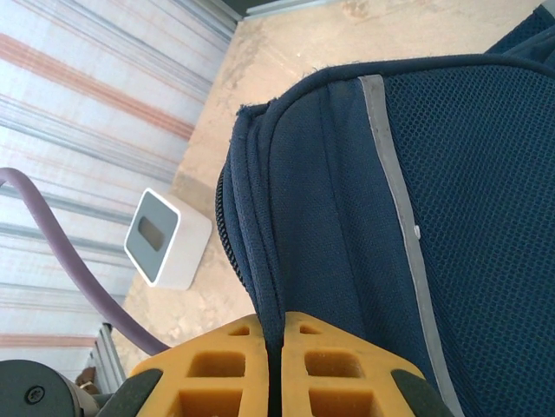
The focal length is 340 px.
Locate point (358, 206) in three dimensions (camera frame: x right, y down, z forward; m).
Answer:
(0.031, -0.001, 0.134)

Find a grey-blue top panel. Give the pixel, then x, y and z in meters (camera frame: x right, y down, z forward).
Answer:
[164, 239], at (-0.180, 0.049, 0.528)

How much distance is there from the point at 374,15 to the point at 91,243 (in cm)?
63.7

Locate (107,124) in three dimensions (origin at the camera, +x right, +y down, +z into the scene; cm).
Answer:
(-31.5, -15.2, 61.5)

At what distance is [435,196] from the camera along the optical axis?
0.135 m

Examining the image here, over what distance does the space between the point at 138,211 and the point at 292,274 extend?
58.3 cm

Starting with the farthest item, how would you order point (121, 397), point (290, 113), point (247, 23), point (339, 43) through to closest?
1. point (247, 23)
2. point (339, 43)
3. point (290, 113)
4. point (121, 397)

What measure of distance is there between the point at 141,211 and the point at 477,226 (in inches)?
23.06

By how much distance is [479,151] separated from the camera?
140 millimetres

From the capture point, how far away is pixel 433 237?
0.134 metres

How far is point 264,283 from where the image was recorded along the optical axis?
0.268ft

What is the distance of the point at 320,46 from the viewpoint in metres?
0.459

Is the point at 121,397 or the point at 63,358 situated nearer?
the point at 121,397

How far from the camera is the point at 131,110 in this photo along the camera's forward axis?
2.070 ft

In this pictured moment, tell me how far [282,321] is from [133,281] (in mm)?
712

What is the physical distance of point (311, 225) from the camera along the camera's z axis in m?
0.125

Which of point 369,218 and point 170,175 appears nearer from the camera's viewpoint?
point 369,218

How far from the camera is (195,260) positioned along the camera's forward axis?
54.0 cm
